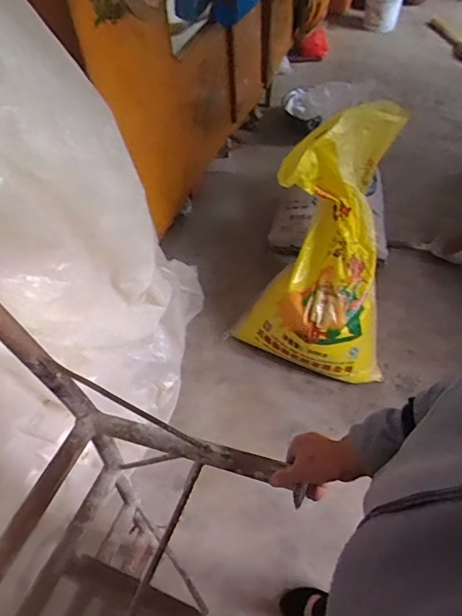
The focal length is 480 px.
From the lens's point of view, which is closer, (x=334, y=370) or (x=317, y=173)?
(x=317, y=173)

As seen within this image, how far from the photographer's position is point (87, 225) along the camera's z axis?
1.05 m

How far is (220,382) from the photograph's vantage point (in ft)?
5.40

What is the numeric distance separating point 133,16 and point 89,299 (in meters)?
0.76

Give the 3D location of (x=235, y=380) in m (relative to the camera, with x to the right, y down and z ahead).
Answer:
(0.014, 0.251, 1.657)

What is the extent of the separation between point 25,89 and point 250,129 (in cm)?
181.6

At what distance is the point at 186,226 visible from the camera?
6.770ft

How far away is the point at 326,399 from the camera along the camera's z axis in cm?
158.1

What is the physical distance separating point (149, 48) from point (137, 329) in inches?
32.37

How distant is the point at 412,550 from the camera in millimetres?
257

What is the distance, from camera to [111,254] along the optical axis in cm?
117.9

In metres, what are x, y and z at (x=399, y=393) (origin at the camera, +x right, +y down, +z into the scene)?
(0.550, 0.281, 1.577)

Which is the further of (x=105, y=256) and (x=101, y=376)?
(x=101, y=376)

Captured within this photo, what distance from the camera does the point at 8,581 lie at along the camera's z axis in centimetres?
116.6

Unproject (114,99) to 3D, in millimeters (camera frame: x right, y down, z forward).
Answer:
(-345, -614, 1437)

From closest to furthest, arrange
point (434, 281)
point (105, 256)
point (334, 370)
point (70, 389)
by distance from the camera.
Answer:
point (70, 389) < point (105, 256) < point (334, 370) < point (434, 281)

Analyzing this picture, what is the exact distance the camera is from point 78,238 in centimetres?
105.6

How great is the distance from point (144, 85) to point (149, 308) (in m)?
0.67

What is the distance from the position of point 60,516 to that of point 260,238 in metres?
1.41

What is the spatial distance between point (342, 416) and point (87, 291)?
2.887 feet

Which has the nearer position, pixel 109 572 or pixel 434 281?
pixel 109 572

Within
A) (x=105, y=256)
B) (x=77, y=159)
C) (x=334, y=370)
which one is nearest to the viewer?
(x=77, y=159)

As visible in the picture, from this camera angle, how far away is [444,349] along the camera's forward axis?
5.426 ft
